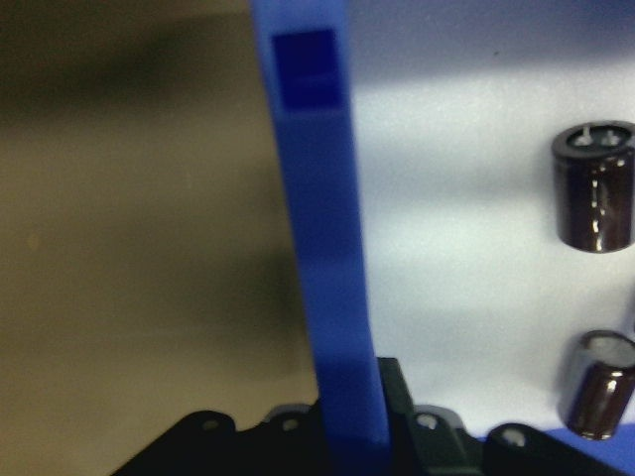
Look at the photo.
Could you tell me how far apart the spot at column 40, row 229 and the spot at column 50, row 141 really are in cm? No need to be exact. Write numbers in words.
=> five centimetres
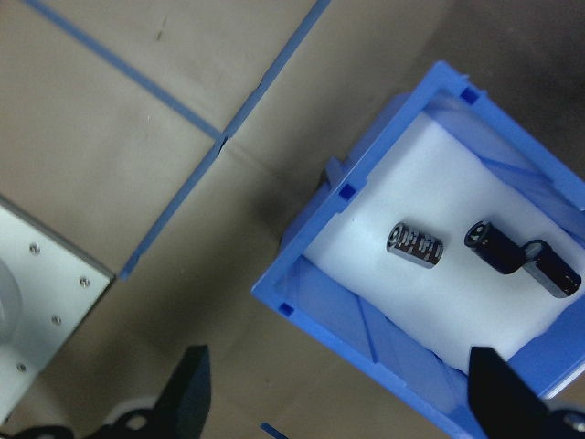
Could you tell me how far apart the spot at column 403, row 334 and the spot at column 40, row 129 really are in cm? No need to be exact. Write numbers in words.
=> forty-one centimetres
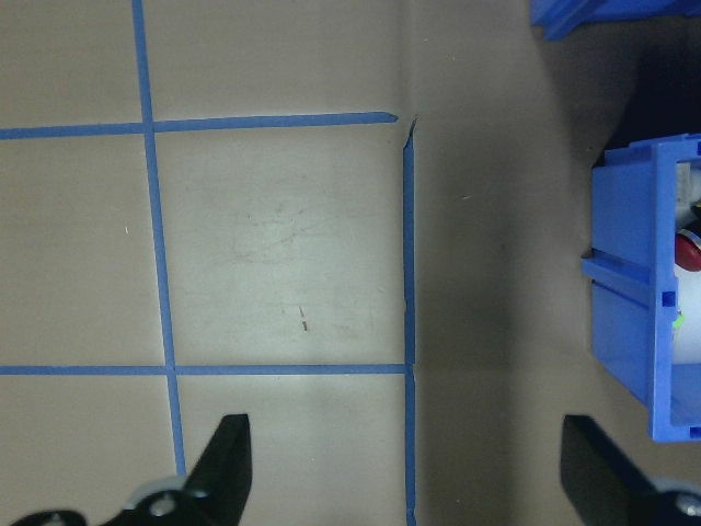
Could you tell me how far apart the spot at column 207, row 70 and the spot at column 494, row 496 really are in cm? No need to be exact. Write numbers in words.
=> forty-nine centimetres
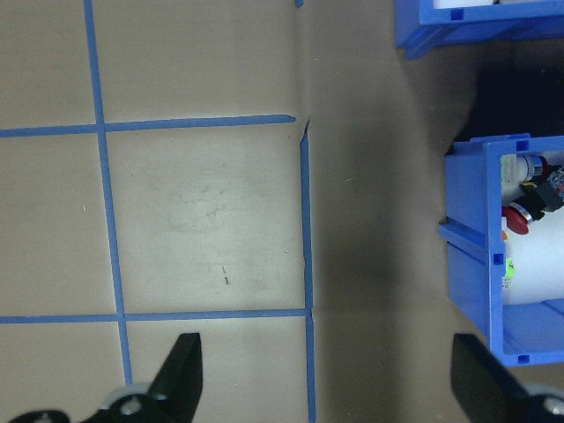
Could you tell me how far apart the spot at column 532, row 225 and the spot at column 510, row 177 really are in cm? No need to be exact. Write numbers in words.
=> ten centimetres
